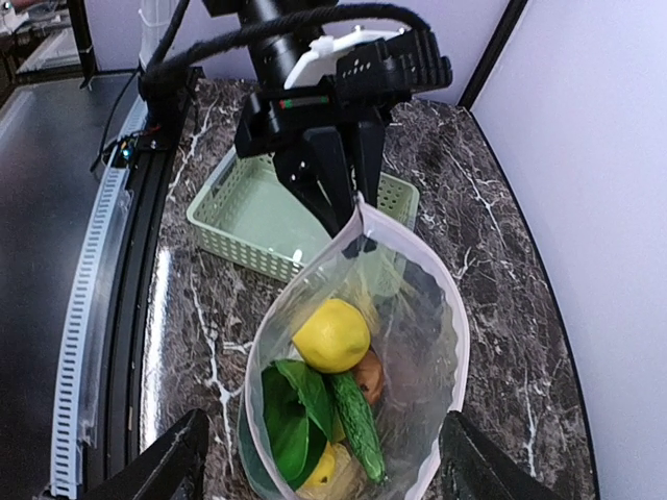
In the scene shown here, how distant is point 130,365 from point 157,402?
6.4cm

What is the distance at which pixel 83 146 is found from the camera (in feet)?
1.876

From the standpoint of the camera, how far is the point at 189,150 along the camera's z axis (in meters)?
0.613

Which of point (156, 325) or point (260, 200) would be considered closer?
point (156, 325)

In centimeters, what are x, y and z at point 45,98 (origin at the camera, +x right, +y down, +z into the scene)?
(-67.5, -36.9, 62.7)

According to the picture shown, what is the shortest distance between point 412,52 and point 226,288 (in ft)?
1.403

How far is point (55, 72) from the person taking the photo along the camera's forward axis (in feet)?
2.202

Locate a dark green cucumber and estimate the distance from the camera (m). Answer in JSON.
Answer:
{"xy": [356, 422], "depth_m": 0.260}

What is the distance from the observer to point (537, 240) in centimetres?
67.4

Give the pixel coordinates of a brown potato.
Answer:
(370, 378)

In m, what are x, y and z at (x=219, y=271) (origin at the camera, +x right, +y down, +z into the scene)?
(-0.151, 0.030, 0.502)

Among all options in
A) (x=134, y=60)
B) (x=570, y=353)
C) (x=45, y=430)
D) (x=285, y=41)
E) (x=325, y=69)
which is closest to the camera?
(x=325, y=69)

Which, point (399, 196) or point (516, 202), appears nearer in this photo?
point (399, 196)

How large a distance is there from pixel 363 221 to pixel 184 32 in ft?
2.489

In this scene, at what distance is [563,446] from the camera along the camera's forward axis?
1.447 ft

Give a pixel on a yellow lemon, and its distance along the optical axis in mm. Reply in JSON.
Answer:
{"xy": [331, 335], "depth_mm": 280}

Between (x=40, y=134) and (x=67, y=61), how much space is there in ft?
0.993

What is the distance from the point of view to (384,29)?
28.55 inches

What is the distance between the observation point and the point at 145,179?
1.833ft

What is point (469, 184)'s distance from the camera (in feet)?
2.313
